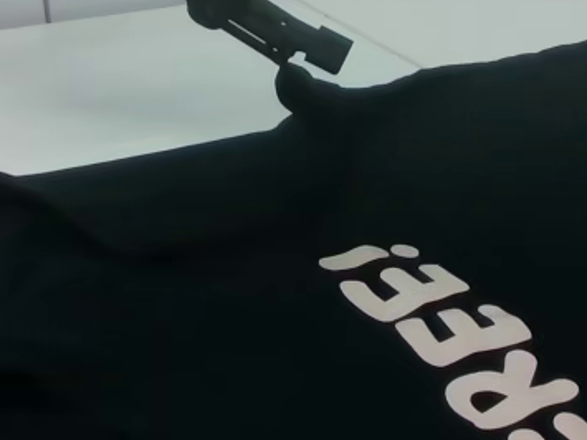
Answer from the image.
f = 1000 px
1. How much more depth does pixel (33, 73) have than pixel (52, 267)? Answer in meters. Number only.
0.237
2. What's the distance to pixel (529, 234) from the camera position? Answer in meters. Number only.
0.502
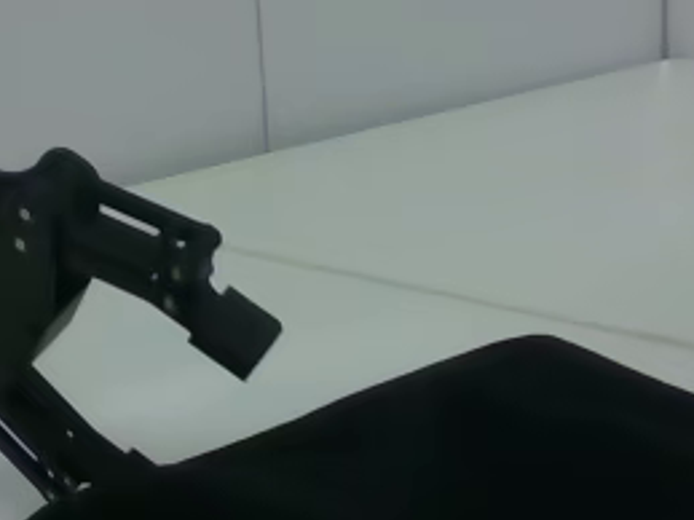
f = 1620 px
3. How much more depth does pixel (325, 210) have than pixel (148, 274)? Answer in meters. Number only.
0.444
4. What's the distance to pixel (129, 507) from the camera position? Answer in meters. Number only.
0.468
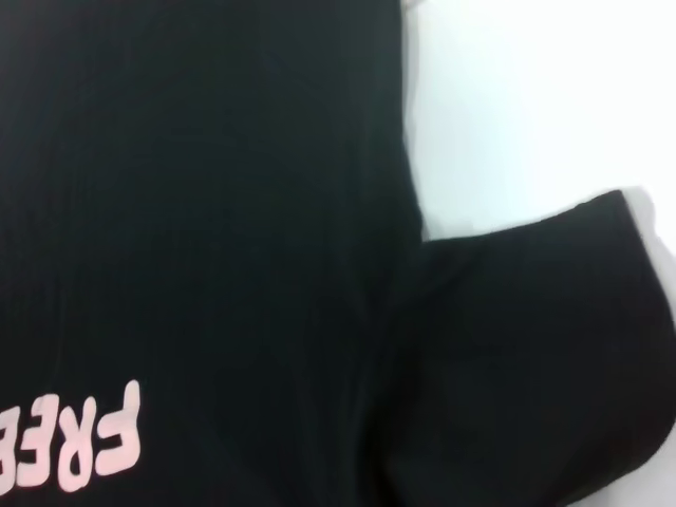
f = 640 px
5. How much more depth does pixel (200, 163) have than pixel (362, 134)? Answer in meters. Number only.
0.071
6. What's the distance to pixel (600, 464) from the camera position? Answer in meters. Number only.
0.207
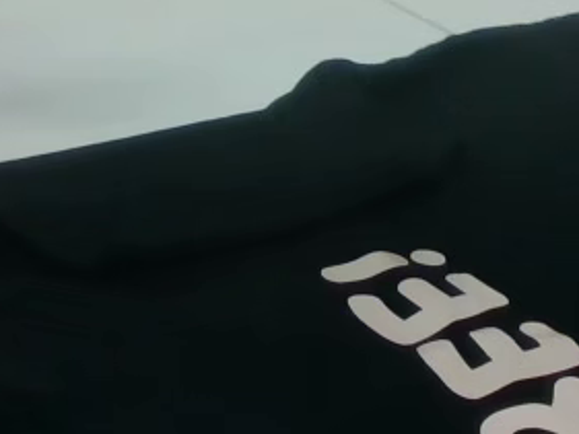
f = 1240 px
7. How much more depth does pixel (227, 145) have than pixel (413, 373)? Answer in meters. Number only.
0.151
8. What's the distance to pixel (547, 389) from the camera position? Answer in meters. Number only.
0.410
